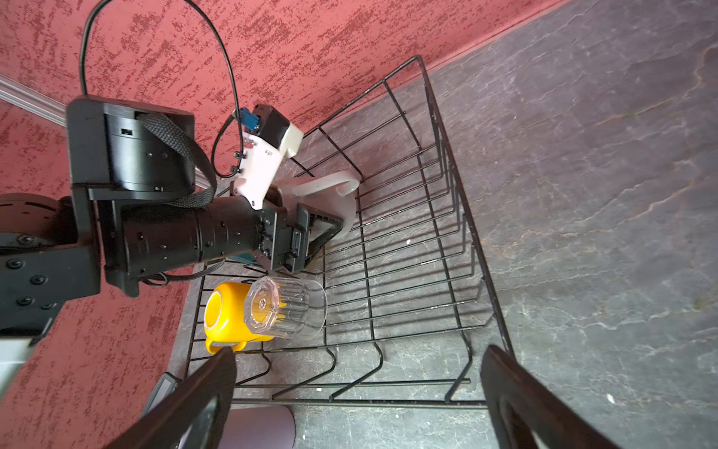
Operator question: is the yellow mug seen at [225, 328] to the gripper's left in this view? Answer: yes
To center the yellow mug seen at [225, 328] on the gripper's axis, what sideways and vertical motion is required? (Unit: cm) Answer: Move 18.3 cm to the left and 19.7 cm down.
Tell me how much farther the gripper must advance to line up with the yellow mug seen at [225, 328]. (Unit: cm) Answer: Around 18.8 cm to go.
